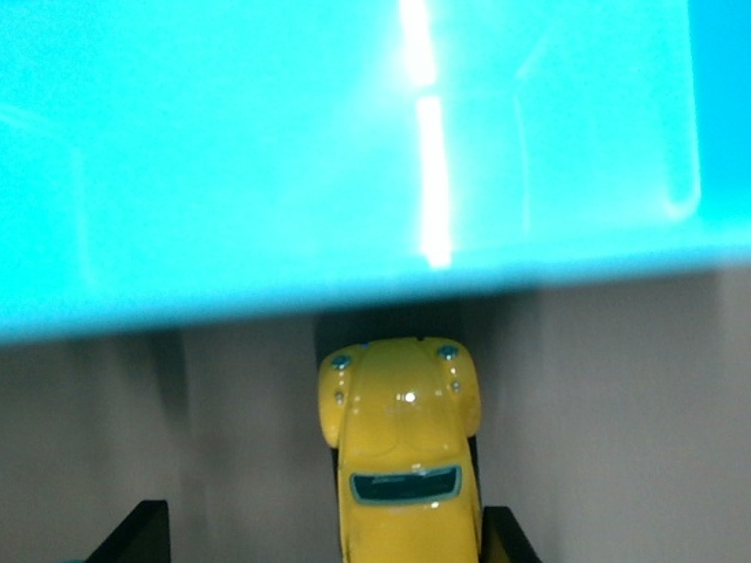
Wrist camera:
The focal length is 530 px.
Is the yellow beetle car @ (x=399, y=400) left or right of the gripper, and by how much?
Right 2.2 centimetres
